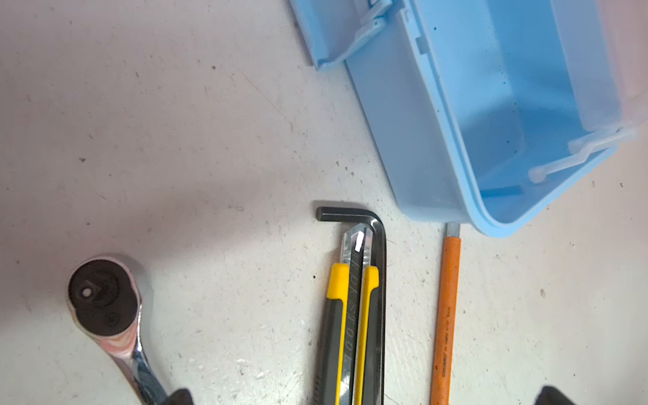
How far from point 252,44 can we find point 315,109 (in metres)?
0.045

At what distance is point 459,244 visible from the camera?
229 mm

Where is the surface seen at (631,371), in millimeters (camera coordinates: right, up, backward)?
(328, -169, -325)

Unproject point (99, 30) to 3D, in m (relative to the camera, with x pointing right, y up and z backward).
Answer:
(-0.098, 0.071, -0.168)

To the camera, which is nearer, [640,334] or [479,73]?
[479,73]

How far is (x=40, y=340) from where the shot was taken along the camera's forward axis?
0.501ft

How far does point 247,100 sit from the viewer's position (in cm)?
19.0

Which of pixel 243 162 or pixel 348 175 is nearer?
pixel 243 162

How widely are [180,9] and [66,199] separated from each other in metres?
0.098

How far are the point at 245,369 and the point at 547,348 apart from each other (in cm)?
25.5

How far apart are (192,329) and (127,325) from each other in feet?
0.105

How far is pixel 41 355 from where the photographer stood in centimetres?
15.2

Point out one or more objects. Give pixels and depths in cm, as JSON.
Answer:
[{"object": "ratchet", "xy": [106, 301], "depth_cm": 14.7}, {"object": "yellow-and-black utility knife", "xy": [346, 376], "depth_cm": 18.6}, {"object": "orange-sleeved hex key", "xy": [444, 355], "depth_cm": 21.9}, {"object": "black hex key", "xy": [346, 214], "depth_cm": 19.9}]

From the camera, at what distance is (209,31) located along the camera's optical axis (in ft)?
0.606

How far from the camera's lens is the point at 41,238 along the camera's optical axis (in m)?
0.155

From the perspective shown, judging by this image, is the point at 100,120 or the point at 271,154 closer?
the point at 100,120

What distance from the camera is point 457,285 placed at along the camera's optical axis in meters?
0.227

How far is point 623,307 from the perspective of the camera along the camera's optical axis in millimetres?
324
